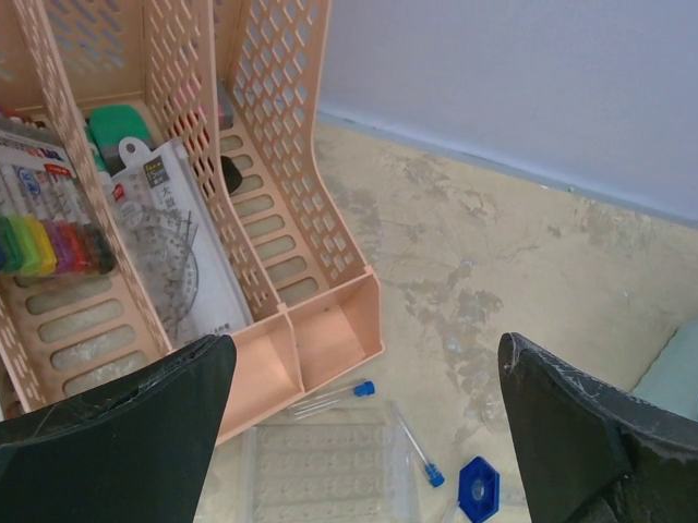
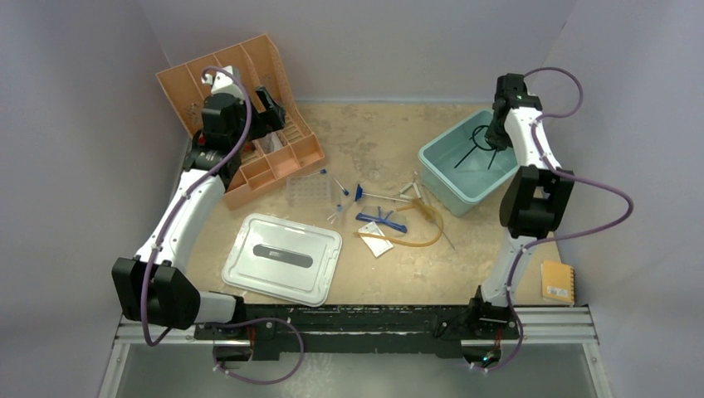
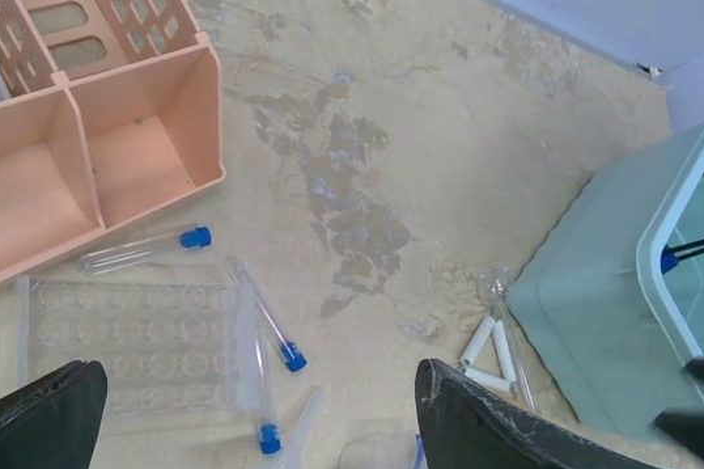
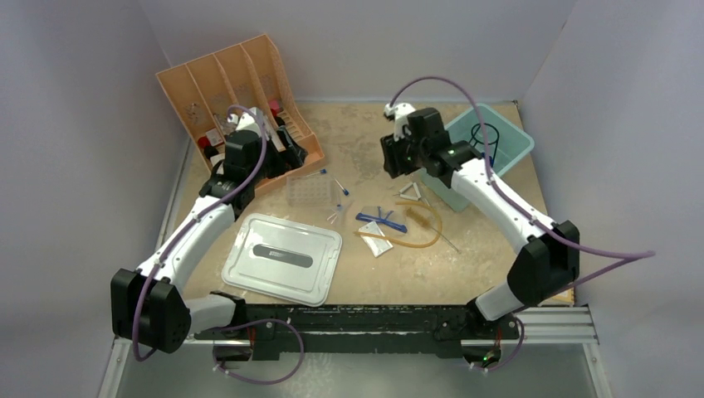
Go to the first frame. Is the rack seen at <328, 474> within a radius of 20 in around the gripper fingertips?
yes
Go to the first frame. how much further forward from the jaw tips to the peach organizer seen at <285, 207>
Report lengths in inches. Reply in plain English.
Roughly 10.9 in ahead of the tips.
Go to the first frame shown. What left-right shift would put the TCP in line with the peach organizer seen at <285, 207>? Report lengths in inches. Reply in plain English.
Best guess: 3.8 in left.
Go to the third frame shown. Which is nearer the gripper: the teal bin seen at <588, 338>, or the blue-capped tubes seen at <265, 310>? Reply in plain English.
the blue-capped tubes
